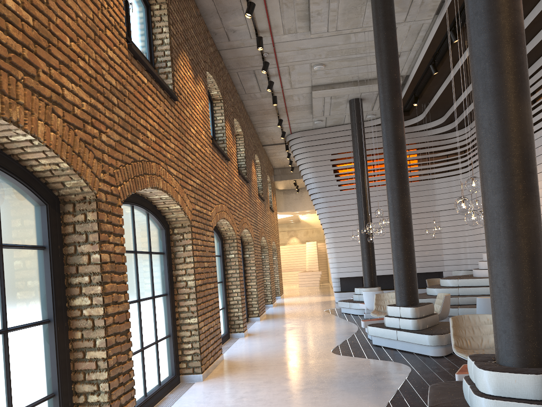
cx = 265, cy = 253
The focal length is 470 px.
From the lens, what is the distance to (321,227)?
37.0 meters

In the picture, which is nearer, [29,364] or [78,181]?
[29,364]

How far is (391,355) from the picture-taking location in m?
7.29

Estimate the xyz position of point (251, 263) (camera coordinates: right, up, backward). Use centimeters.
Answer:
(-41, -26, -1320)

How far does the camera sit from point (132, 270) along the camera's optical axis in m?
5.32

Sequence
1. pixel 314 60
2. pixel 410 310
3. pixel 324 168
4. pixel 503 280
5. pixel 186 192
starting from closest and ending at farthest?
pixel 503 280 < pixel 186 192 < pixel 410 310 < pixel 314 60 < pixel 324 168

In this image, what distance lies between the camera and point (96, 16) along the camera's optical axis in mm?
4045

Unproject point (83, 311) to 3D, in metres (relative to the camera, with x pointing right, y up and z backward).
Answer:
(-1.46, -0.46, -3.76)

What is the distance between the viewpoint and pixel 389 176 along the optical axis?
25.4ft

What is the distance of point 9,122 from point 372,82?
430 inches

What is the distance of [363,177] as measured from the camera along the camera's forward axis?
13007 millimetres

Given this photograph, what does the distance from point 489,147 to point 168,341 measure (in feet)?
15.2

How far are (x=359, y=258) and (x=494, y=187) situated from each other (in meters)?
13.0

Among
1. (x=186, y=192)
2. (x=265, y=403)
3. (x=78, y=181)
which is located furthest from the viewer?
(x=186, y=192)

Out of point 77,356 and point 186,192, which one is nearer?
point 77,356

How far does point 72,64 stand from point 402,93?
11.4m

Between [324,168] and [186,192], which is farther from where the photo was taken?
[324,168]

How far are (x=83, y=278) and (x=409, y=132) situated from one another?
14008 millimetres

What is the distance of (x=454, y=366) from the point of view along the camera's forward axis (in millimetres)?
6324

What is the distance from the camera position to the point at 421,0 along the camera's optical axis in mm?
8266

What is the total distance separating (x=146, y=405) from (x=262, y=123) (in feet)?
38.2

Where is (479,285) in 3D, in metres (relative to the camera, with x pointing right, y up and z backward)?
(4.66, -0.69, -10.18)

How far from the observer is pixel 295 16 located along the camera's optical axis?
8.73 metres
